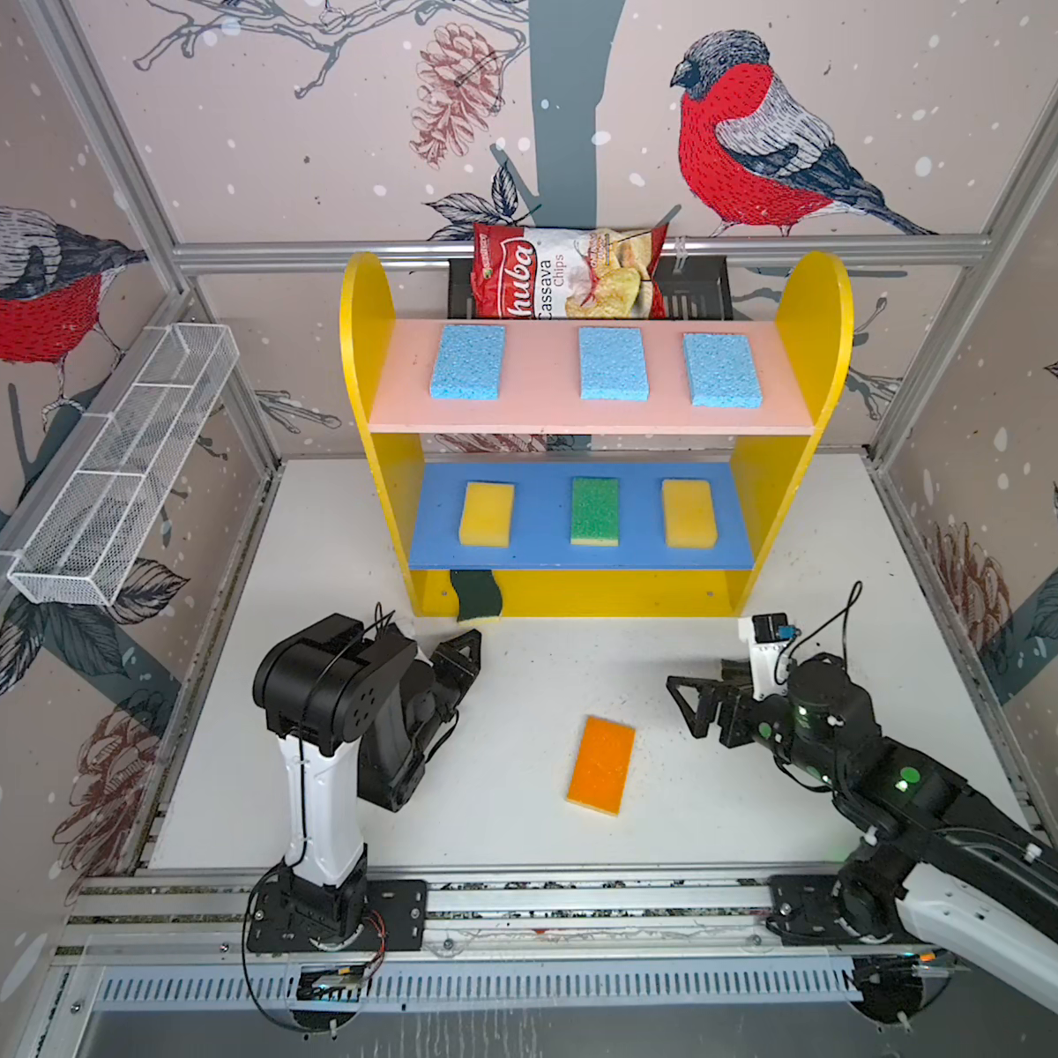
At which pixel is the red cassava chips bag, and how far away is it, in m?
(518, 272), 0.886 m
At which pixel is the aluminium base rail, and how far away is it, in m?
(137, 941), 0.756 m
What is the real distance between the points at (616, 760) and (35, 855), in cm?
69.7
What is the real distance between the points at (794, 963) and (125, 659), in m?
0.910
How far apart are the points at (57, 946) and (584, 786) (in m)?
0.633
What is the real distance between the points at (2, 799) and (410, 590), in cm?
50.1
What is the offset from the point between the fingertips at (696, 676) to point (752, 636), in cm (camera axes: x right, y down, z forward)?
4.1, -6.7, -8.4
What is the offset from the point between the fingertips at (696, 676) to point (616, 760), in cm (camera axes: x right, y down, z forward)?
-9.3, 12.5, 5.5
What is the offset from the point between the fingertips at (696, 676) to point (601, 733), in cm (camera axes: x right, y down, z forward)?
-11.0, 9.9, 8.5
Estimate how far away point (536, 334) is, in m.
0.794
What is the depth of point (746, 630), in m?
0.712
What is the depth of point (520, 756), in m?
0.871
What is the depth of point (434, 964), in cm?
71.9
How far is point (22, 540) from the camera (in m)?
0.653
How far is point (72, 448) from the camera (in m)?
0.742
